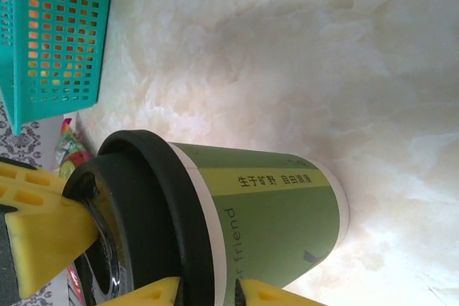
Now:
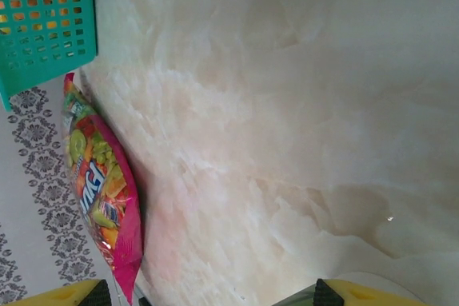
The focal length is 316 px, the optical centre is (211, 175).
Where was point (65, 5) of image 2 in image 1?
[80, 62]
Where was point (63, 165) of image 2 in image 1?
hidden
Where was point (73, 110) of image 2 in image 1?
[66, 147]
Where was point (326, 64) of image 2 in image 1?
[252, 90]
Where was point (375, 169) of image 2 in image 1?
[278, 148]
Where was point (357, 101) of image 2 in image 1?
[267, 109]
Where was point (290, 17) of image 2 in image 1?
[234, 66]
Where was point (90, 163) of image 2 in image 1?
hidden
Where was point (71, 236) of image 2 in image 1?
hidden
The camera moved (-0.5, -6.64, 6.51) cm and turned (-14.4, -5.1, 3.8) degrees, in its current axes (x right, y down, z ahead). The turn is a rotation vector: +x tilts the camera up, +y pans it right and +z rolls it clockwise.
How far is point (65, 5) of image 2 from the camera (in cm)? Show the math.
Match in image 1: (80, 62)
Lens distortion: small
Without the rotation = (80, 62) rotated by (14.4, 5.1, -3.8) degrees = (87, -23)
Shift in y = -23 - 5 = -28 px
Pixels from centre = -23 - 175 = -198 px
Depth = (focal length · move down - pixels from centre · move ahead) / shift = (316 · (-6.64) - (-198) · 6.51) / (-28) = (-2098.24 - (-1288.98)) / (-28) = -809.26 / (-28) = 28.9 cm
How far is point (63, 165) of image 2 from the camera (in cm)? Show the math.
Match in image 1: hidden, so can't triangulate
Depth by eye ≈ 60.3 cm
